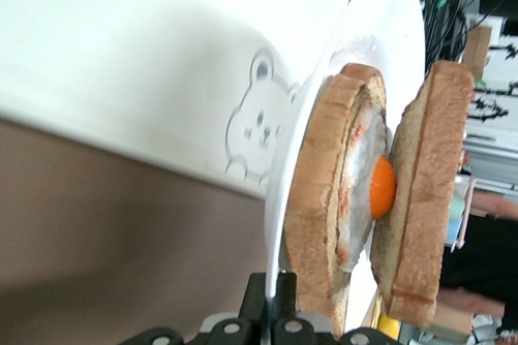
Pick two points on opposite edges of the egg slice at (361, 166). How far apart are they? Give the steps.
Real size ≈ 7.8 cm
Endpoints: (344, 270), (373, 103)
Size in the image = √((373 − 344)² + (270 − 103)²) = 169 px
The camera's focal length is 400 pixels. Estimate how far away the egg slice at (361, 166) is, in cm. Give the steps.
Depth = focal length × real size ÷ size in the image = 400 × 7.8 ÷ 169 = 18.5 cm
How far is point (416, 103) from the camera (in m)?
0.193
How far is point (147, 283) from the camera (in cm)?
24.1
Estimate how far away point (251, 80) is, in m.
0.306
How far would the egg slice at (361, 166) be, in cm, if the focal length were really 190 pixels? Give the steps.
Depth = focal length × real size ÷ size in the image = 190 × 7.8 ÷ 169 = 8.8 cm
